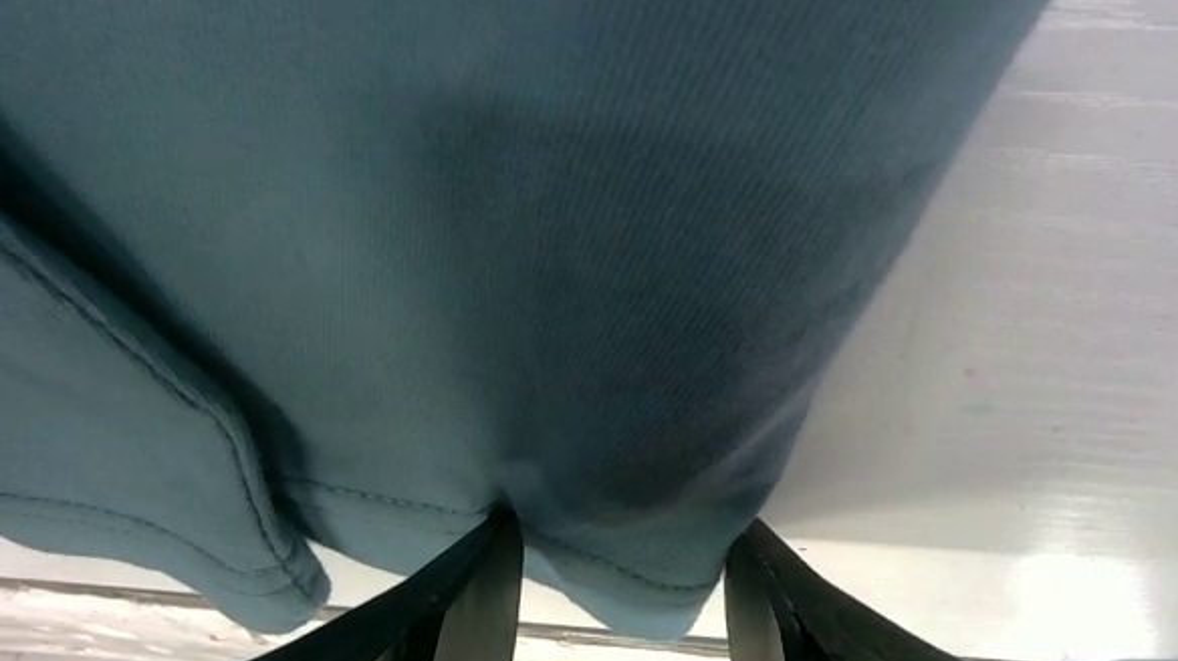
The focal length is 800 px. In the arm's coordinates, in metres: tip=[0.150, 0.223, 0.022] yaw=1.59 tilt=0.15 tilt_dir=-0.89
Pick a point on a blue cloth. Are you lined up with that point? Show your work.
Blue cloth: at (517, 220)
Where the gripper would land: (621, 525)
Gap right in the picture ≈ -0.008 m
Gap up in the picture ≈ 0.078 m
Picture right, in the arm's axes = (cos(yaw), sin(yaw)) = (cos(1.59), sin(1.59)) = (-0.019, 1.000)
Picture up, in the arm's axes = (-sin(yaw), cos(yaw)) = (-1.000, -0.019)
Move = gap right × picture right + gap up × picture up = -0.008 × (-0.019, 1.000) + 0.078 × (-1.000, -0.019) = (-0.078, -0.009) m
Target = tip + move = (0.150, 0.223) + (-0.078, -0.009) = (0.072, 0.214) m
Length of the move = √((-0.078)² + (-0.009)²) = 0.079 m
Lined up (within 0.02 m)? 0.079 ≥ 0.02, so no
